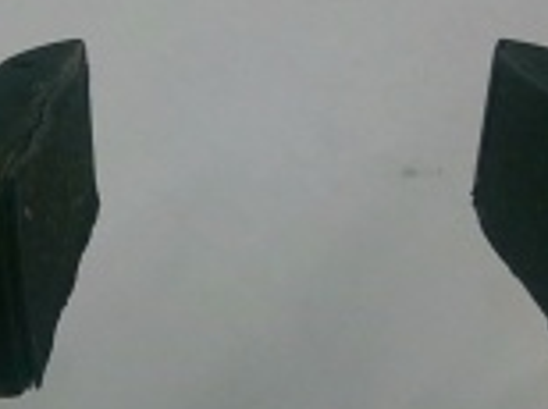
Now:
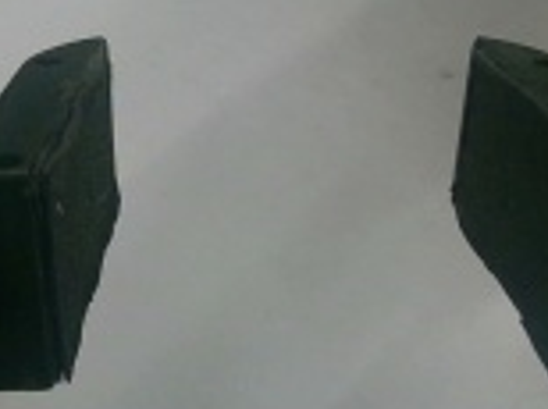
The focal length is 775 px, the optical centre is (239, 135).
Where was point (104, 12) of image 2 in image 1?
hidden
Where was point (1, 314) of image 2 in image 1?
on the gripper
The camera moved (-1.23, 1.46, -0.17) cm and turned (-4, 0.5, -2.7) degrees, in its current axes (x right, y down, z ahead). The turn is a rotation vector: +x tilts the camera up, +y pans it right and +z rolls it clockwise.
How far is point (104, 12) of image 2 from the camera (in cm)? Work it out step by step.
In image 1: hidden, so can't triangulate
Depth by eye ≈ 23.0 cm
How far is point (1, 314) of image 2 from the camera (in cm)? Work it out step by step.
In image 1: it moves with the camera, so can't triangulate
Depth by eye ≈ 8.2 cm
